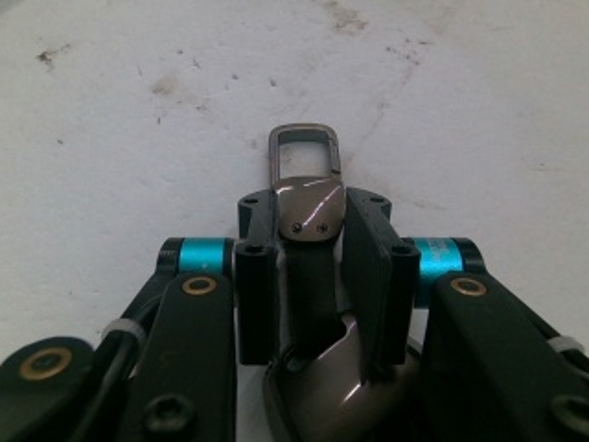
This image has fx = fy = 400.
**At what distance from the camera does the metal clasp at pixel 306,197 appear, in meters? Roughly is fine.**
I'd estimate 0.10 m.

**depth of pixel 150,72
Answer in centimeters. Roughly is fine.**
It's roughly 15 cm from the lens.

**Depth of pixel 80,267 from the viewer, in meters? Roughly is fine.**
The depth is 0.11 m.

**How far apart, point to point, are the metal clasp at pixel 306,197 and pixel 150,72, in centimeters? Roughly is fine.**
Roughly 9 cm.

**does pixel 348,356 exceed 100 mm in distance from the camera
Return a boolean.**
False

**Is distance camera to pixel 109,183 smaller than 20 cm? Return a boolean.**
True

